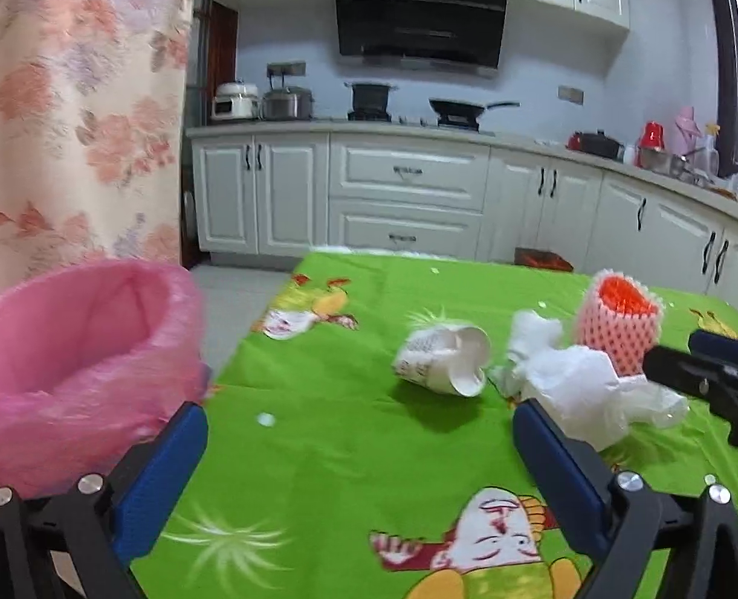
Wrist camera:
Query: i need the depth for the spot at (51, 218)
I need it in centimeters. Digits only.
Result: 31.4
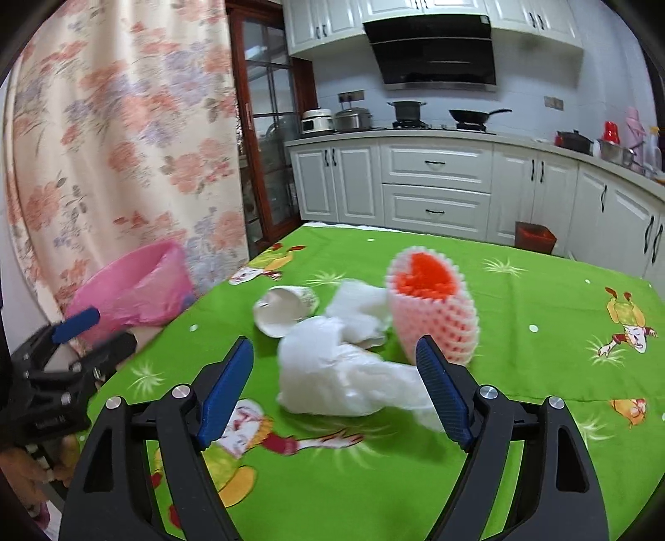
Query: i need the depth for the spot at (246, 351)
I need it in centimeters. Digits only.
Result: 10.5
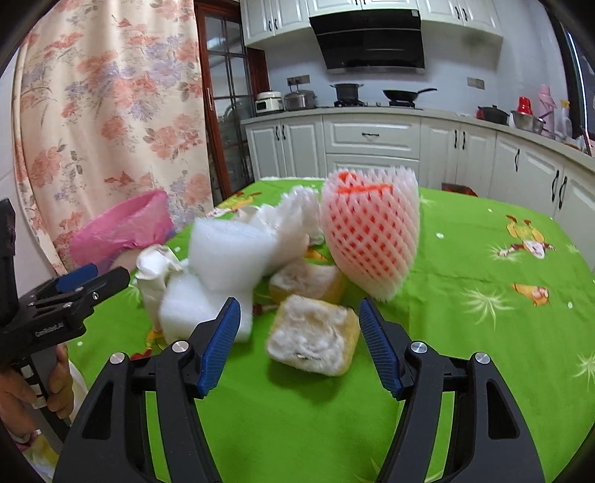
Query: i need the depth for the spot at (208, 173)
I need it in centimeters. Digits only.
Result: 78.5
